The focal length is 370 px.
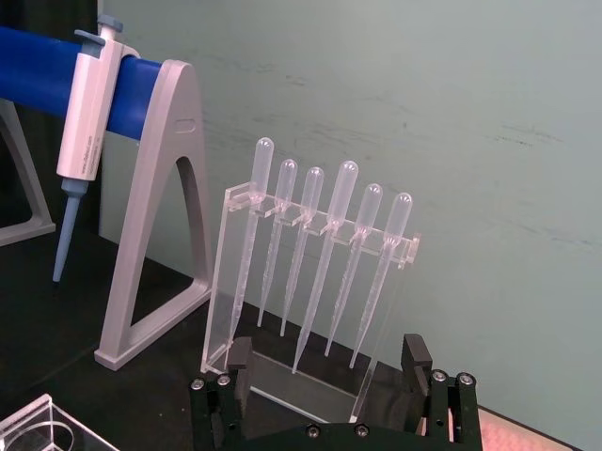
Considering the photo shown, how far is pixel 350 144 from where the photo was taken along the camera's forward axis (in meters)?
0.656

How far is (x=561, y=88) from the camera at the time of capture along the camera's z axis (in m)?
0.505

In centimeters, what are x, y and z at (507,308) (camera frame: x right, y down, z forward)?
(34.6, 13.8, 61.4)

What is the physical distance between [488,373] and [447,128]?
0.441 meters

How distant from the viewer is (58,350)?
1.183 feet

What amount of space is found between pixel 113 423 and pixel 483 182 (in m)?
0.567

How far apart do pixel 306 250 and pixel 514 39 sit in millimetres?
504

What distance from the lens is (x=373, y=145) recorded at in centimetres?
63.7

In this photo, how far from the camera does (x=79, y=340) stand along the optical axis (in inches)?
14.84

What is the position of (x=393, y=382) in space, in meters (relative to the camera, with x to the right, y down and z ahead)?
(0.096, 0.161, 0.378)

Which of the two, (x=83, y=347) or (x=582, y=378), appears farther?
(x=582, y=378)

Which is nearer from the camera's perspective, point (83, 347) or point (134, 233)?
point (134, 233)

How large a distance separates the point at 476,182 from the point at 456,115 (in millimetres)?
110

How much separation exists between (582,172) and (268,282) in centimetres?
48.2

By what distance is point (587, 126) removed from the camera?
0.504 metres

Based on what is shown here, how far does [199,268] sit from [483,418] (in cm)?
33.9

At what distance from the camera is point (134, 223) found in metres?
0.322

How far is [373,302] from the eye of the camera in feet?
1.005

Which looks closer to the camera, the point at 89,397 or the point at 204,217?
the point at 89,397

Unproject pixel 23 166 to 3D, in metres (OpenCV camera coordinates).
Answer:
(-0.371, -0.080, 0.493)

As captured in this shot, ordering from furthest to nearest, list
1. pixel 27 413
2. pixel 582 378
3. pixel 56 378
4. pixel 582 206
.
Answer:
pixel 582 378, pixel 582 206, pixel 56 378, pixel 27 413

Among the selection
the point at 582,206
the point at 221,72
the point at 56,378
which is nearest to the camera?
the point at 56,378

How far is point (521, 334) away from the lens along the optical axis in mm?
616
